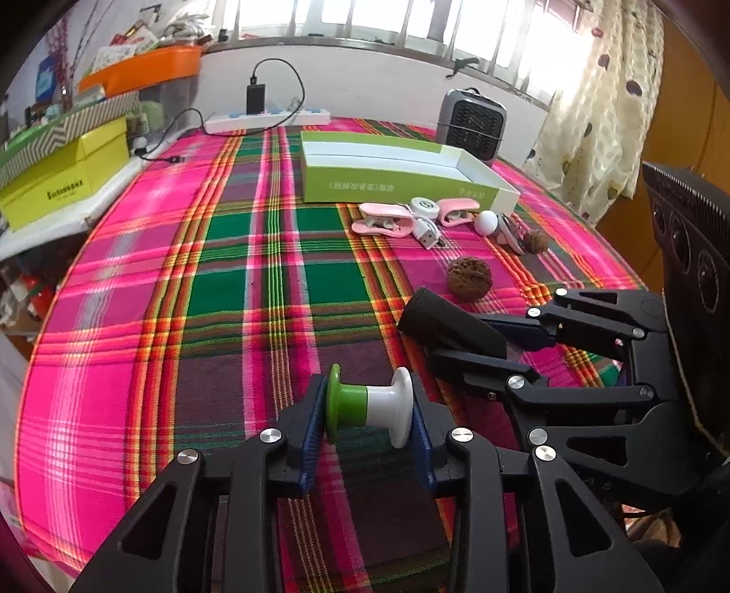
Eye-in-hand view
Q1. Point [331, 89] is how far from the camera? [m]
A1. 0.533 m

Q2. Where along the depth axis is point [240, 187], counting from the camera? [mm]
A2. 246 mm

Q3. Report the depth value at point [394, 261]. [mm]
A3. 197 mm

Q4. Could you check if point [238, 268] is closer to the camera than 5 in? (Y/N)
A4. N

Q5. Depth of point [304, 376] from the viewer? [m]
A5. 0.130 m

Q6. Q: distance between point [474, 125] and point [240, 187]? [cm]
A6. 37.4 cm

